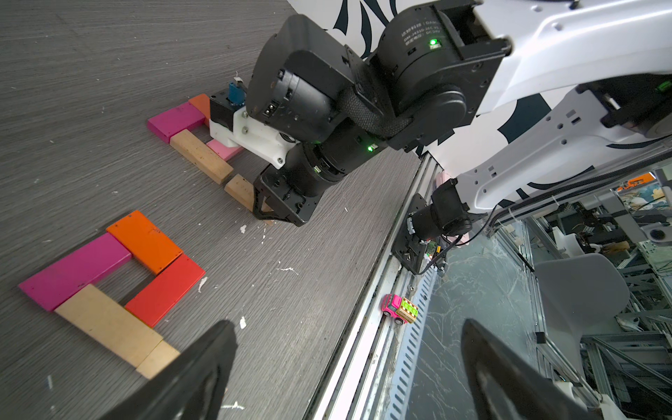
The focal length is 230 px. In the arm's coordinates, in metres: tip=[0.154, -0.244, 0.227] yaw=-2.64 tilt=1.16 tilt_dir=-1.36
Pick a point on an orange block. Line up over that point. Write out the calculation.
Orange block: at (134, 231)
Going straight down, the gripper lands at: (226, 359)
Offset right in the picture ≈ -0.116 m
Offset up in the picture ≈ 0.097 m
Picture right, in the arm's axes = (cos(yaw), sin(yaw)) = (cos(-2.64), sin(-2.64)) = (-0.877, -0.481)
Picture up, in the arm's axes = (-sin(yaw), cos(yaw)) = (0.481, -0.877)
Move = offset right × picture right + offset up × picture up = -0.116 × (-0.877, -0.481) + 0.097 × (0.481, -0.877) = (0.148, -0.029) m
New position = tip + move = (0.154, -0.244) + (0.148, -0.029) = (0.302, -0.273) m
Distance to move = √(0.148² + (-0.029)²) = 0.151 m
Lined up before the move (within 0.02 m)? 0.151 ≥ 0.02, so no
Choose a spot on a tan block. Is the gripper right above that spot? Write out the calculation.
Tan block: at (185, 142)
Going straight down, the gripper lands at: (226, 359)
Offset right in the picture ≈ -0.111 m
Offset up in the picture ≈ 0.216 m
Picture right, in the arm's axes = (cos(yaw), sin(yaw)) = (cos(-2.64), sin(-2.64)) = (-0.877, -0.481)
Picture up, in the arm's axes = (-sin(yaw), cos(yaw)) = (0.481, -0.877)
Move = offset right × picture right + offset up × picture up = -0.111 × (-0.877, -0.481) + 0.216 × (0.481, -0.877) = (0.201, -0.136) m
New position = tip + move = (0.154, -0.244) + (0.201, -0.136) = (0.355, -0.380) m
Distance to move = √(0.201² + (-0.136)²) = 0.243 m
Lined up (within 0.02 m)? 0.243 ≥ 0.02, so no
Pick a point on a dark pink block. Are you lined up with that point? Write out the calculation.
Dark pink block: at (85, 267)
Going straight down, the gripper lands at: (226, 359)
Offset right in the picture ≈ -0.134 m
Offset up in the picture ≈ 0.059 m
Picture right, in the arm's axes = (cos(yaw), sin(yaw)) = (cos(-2.64), sin(-2.64)) = (-0.877, -0.481)
Picture up, in the arm's axes = (-sin(yaw), cos(yaw)) = (0.481, -0.877)
Move = offset right × picture right + offset up × picture up = -0.134 × (-0.877, -0.481) + 0.059 × (0.481, -0.877) = (0.146, 0.013) m
New position = tip + move = (0.154, -0.244) + (0.146, 0.013) = (0.300, -0.231) m
Distance to move = √(0.146² + 0.013²) = 0.147 m
Lined up (within 0.02 m)? 0.147 ≥ 0.02, so no
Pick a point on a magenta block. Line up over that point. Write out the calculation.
Magenta block: at (180, 118)
Going straight down, the gripper lands at: (226, 359)
Offset right in the picture ≈ -0.127 m
Offset up in the picture ≈ 0.246 m
Picture right, in the arm's axes = (cos(yaw), sin(yaw)) = (cos(-2.64), sin(-2.64)) = (-0.877, -0.481)
Picture up, in the arm's axes = (-sin(yaw), cos(yaw)) = (0.481, -0.877)
Move = offset right × picture right + offset up × picture up = -0.127 × (-0.877, -0.481) + 0.246 × (0.481, -0.877) = (0.230, -0.155) m
New position = tip + move = (0.154, -0.244) + (0.230, -0.155) = (0.384, -0.399) m
Distance to move = √(0.230² + (-0.155)²) = 0.277 m
Lined up before the move (within 0.02 m)? 0.277 ≥ 0.02, so no
